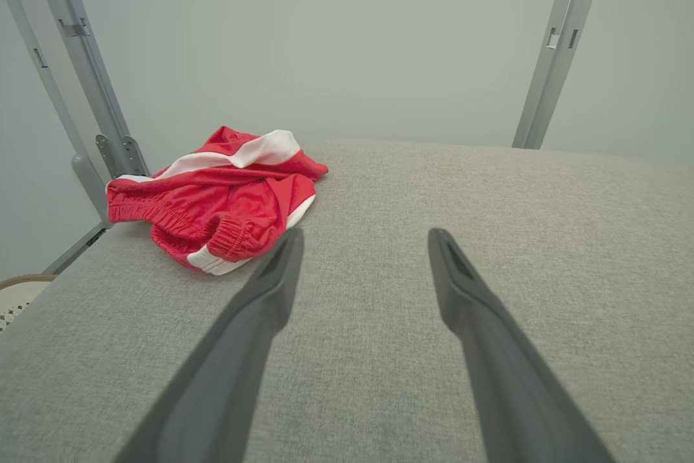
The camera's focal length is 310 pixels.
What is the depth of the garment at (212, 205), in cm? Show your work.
Actual size ≈ 15.7 cm
Edges: (151, 235), (310, 158)
Apparent size = √((310 − 151)² + (235 − 158)²) = 177 px
Depth = focal length × actual size ÷ apparent size = 310 × 15.7 ÷ 177 = 27.5 cm
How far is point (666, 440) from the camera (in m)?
0.15
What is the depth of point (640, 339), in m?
0.19
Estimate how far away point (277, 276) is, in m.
0.08
